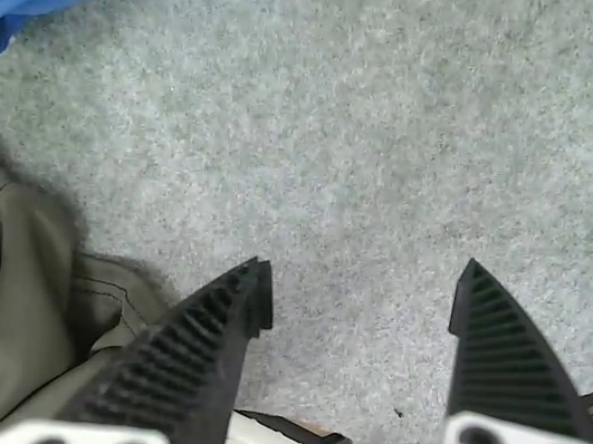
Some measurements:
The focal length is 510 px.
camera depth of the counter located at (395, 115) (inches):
8
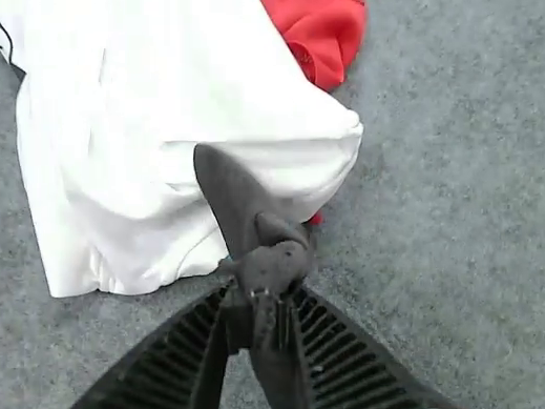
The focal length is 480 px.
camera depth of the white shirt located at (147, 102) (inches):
10
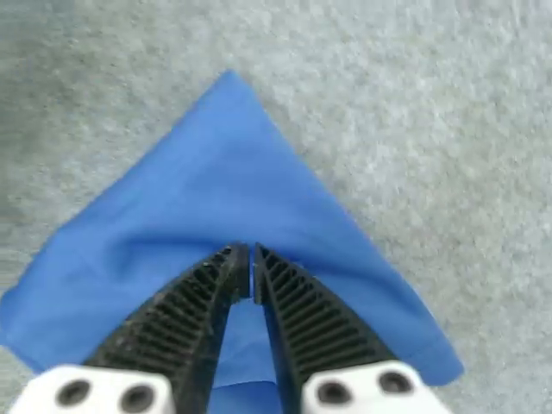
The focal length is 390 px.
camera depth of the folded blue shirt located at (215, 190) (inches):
7
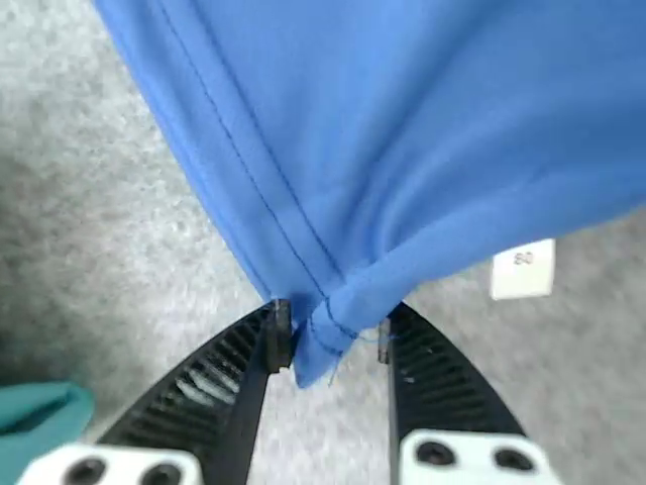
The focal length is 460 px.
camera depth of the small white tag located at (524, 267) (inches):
5
